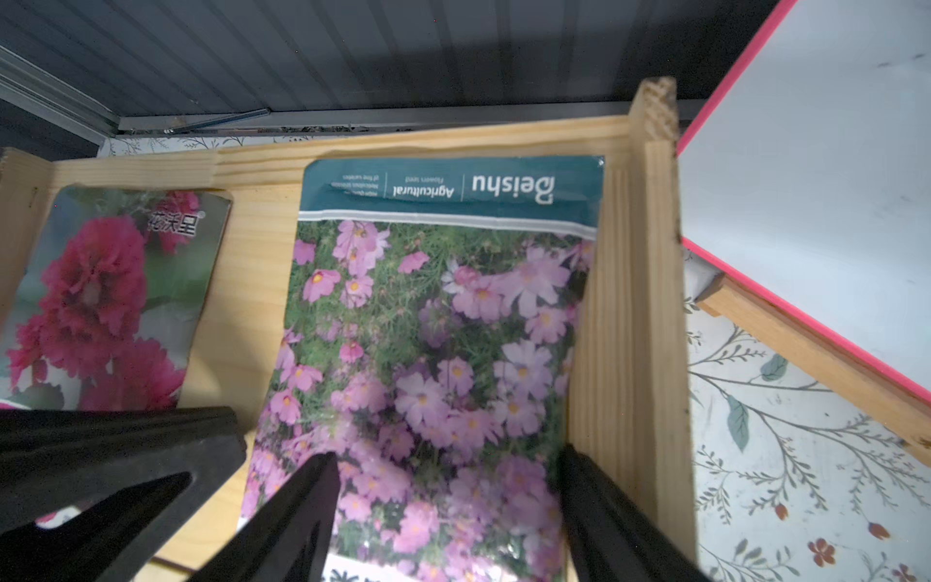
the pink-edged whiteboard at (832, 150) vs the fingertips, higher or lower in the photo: higher
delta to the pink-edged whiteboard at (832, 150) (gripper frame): 20 cm right, 7 cm up, 12 cm forward
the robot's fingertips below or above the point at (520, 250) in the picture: below
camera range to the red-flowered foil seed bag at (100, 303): 15 cm
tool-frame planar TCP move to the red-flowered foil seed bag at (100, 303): 17 cm left, 1 cm up
